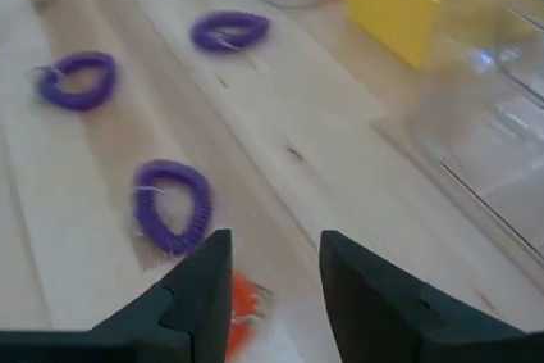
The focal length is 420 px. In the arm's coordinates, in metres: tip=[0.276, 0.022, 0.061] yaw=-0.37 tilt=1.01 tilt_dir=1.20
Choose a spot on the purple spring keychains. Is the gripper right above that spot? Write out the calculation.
Purple spring keychains: pixel (172, 207)
Where the gripper would land: (261, 334)
Error right in the image ≈ -0.044 m
Error up in the image ≈ 0.063 m
Image right, in the arm's axes = (cos(yaw), sin(yaw)) = (cos(-0.37), sin(-0.37)) = (0.932, -0.362)
Image up, in the arm's axes = (-sin(yaw), cos(yaw)) = (0.362, 0.932)
Move = error right × image right + error up × image up = -0.044 × (0.932, -0.362) + 0.063 × (0.362, 0.932) = (-0.018, 0.075) m
Target = tip + move = (0.276, 0.022) + (-0.018, 0.075) = (0.258, 0.097) m
Distance to move = √((-0.018)² + 0.075²) = 0.077 m
Lined up (within 0.02 m)? 0.077 ≥ 0.02, so no
